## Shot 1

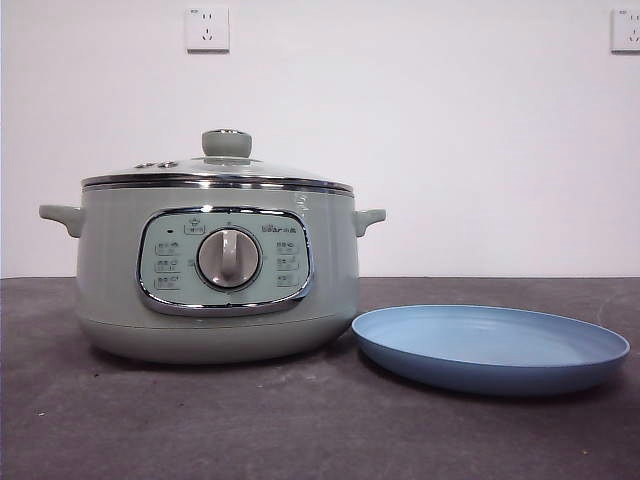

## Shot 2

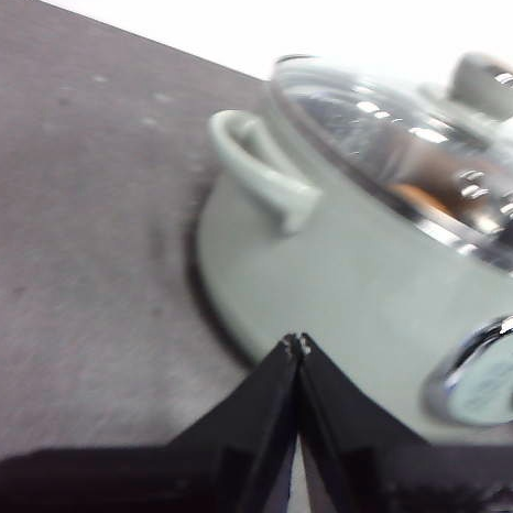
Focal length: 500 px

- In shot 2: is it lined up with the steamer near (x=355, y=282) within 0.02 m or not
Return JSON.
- {"estimate": false}
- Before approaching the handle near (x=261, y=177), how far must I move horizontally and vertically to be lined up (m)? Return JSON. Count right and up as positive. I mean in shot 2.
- {"right_m": -0.015, "up_m": 0.024}
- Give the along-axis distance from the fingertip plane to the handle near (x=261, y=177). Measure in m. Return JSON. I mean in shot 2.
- {"estimate_m": 0.102}
